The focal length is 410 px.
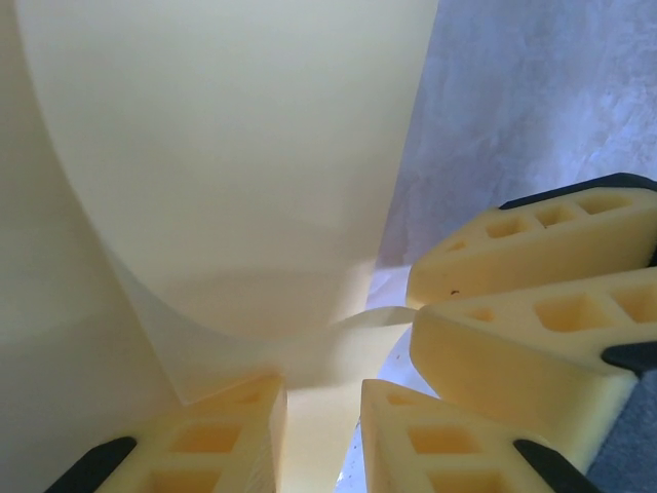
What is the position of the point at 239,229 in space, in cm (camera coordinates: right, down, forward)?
(-1.7, -0.4, 8.3)

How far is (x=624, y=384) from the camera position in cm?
5.1

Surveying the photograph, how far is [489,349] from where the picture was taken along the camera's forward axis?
69mm

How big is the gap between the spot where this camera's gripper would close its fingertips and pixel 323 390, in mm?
24

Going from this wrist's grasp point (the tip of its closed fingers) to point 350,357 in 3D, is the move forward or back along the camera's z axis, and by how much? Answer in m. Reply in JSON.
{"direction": "forward", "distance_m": 0.028}

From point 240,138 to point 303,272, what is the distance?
36 millimetres

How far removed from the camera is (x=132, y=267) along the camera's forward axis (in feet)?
0.230

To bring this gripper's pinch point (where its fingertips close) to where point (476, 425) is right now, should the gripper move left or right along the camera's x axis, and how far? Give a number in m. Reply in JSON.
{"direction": "right", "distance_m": 0.025}

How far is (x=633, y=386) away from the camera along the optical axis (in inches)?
2.01

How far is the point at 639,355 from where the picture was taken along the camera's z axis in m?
0.053

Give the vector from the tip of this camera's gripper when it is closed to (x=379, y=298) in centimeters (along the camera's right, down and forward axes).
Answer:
(1.7, -2.0, 2.9)

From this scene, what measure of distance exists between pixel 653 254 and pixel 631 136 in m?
0.253

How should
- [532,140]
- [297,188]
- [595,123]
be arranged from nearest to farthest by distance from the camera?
[297,188]
[532,140]
[595,123]

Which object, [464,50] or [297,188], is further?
[464,50]

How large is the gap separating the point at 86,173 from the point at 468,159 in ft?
0.378

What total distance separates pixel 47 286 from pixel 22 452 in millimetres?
29

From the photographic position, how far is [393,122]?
4.15 inches

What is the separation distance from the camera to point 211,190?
76 mm

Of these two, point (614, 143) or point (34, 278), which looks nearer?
point (34, 278)

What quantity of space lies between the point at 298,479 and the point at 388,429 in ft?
0.228

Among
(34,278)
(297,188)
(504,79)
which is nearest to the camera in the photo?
(34,278)

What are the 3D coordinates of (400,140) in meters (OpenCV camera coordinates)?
(0.021, -0.030, 0.109)

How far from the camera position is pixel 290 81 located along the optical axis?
81 mm

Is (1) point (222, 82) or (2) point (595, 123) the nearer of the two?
(1) point (222, 82)

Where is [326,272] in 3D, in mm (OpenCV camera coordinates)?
(1, 6, 104)

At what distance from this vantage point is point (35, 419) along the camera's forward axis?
6.6 centimetres

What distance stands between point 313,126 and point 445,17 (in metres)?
0.053
